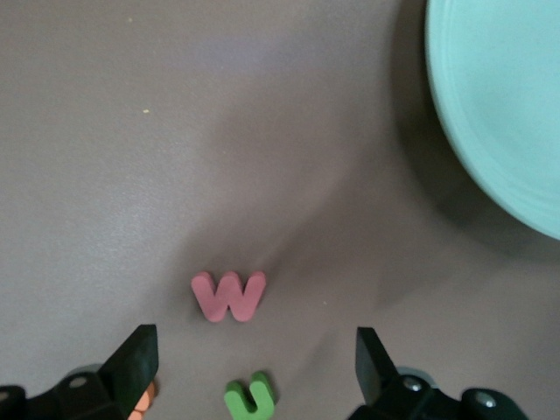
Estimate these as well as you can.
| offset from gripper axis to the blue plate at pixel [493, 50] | 11.0 cm right, 13.5 cm up |
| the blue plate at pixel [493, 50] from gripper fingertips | 17.5 cm |
